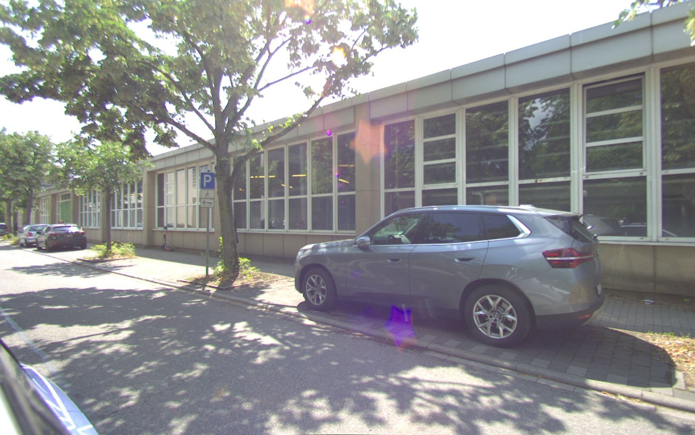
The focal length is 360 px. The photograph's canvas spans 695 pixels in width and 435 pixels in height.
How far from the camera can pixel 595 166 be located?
7.35 metres

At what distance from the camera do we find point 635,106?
6.68 meters

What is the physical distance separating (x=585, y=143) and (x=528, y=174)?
1.15 m

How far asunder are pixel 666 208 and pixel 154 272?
41.4ft

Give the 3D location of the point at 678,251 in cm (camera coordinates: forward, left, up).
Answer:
(606, -565, -57)

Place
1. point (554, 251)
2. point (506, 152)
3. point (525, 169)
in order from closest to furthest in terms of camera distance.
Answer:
point (554, 251) → point (525, 169) → point (506, 152)

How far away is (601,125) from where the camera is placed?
7231 mm

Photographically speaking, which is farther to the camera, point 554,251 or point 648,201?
point 648,201

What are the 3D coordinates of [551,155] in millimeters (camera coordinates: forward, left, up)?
(7742, -4477, 1264)

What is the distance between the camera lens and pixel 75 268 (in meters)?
13.2

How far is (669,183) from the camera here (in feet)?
21.1

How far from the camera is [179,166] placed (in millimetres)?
17729

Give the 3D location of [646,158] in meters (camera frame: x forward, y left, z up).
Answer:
(6.49, -5.47, 1.00)

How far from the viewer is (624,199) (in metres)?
6.73

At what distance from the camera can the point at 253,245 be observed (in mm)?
13896

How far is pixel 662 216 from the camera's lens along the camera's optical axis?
6.28m

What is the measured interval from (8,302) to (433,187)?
9279mm

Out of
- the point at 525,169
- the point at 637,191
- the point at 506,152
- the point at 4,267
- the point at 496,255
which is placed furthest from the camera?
the point at 4,267

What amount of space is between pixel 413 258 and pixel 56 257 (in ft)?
63.2

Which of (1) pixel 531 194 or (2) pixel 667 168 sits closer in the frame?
(2) pixel 667 168

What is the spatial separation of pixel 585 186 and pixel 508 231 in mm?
4004

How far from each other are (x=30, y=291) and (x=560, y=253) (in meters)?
10.4

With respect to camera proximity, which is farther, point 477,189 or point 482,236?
point 477,189
